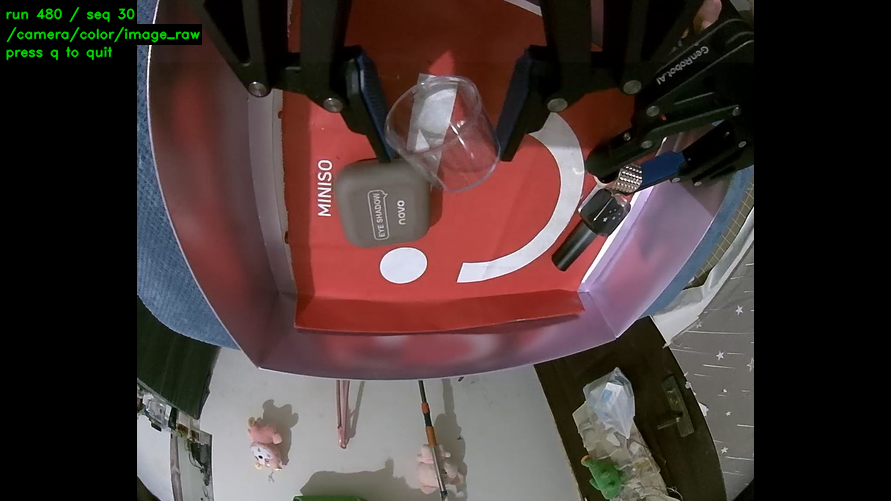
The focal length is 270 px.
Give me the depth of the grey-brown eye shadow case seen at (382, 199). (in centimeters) Depth: 12.5 centimeters.
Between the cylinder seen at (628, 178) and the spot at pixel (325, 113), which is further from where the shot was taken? My answer is the cylinder seen at (628, 178).
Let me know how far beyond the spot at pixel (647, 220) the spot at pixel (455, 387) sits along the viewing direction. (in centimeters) Estimated 106.9 centimeters.
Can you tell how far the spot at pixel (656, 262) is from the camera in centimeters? I'd estimate 18.8 centimeters.
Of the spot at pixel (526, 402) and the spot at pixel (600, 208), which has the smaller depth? The spot at pixel (600, 208) is closer to the camera.
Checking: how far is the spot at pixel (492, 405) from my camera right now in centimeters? Around 121.3 centimeters.
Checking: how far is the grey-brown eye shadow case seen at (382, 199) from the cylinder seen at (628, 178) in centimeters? Looks like 15.5 centimeters.
